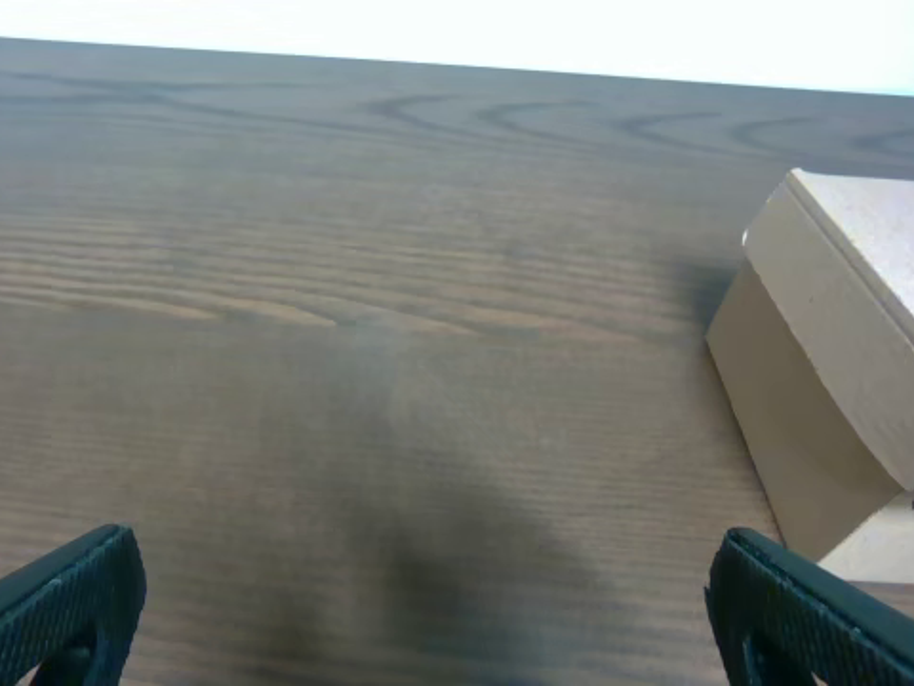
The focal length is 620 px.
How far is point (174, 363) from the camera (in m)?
0.30
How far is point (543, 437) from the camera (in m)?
0.28
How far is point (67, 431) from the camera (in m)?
0.27
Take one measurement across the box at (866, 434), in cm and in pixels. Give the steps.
Actual size ≈ 15.5 cm
Edges: (866, 180), (866, 580)
Apparent size = 580 - 180 = 400 px
